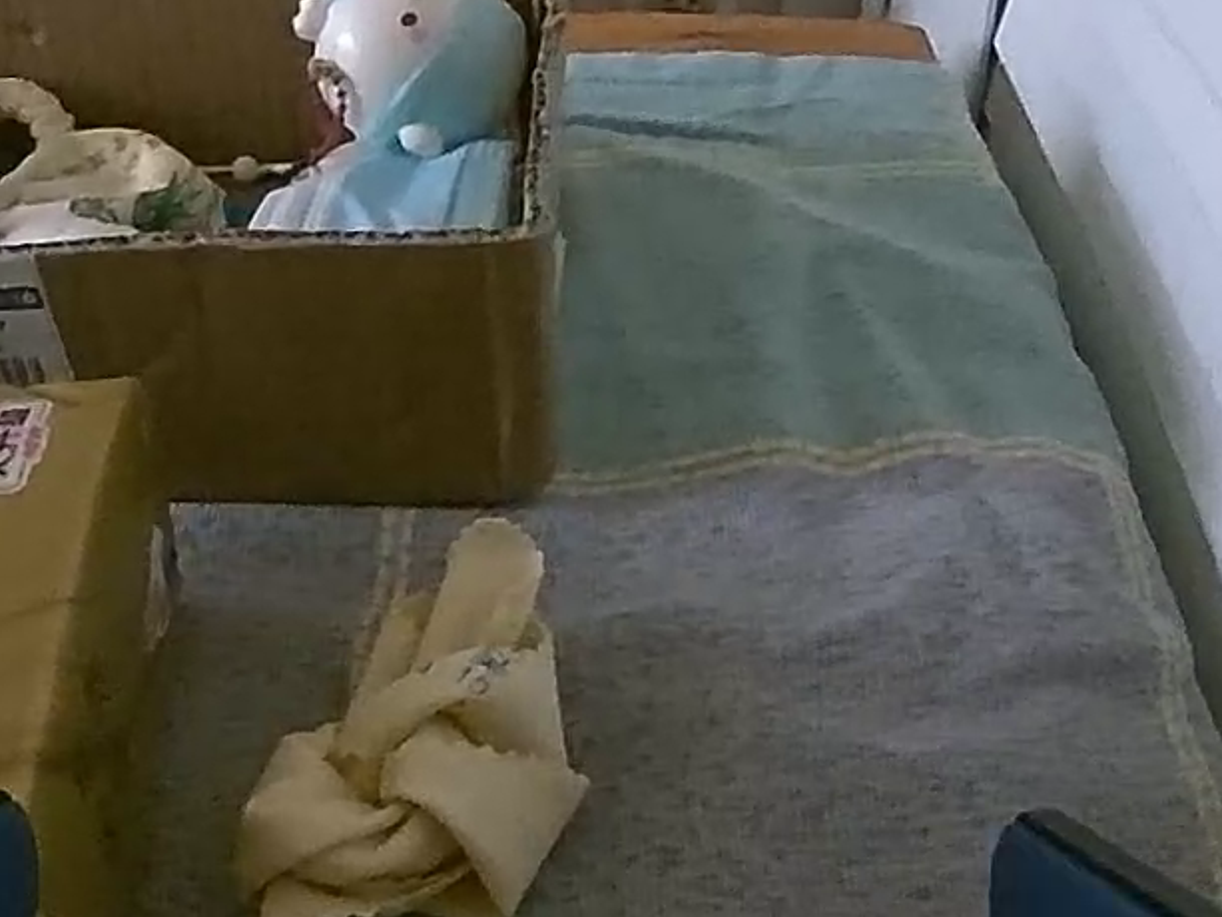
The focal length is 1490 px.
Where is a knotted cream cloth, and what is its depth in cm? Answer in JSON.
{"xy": [443, 790], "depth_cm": 21.2}
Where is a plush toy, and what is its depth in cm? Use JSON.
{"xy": [421, 52], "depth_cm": 32.2}
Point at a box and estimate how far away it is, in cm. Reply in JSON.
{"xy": [309, 367], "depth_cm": 27.0}
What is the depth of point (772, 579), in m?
0.270
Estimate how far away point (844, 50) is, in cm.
45.2
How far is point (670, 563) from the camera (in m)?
0.276
